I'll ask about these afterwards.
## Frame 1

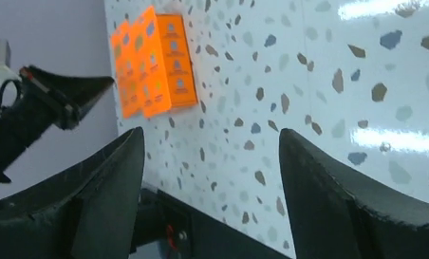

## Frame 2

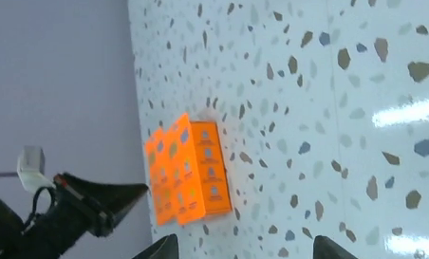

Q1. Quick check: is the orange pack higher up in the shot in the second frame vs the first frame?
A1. No.

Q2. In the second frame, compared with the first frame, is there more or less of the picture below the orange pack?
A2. Less.

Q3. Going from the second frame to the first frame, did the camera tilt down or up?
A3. Down.

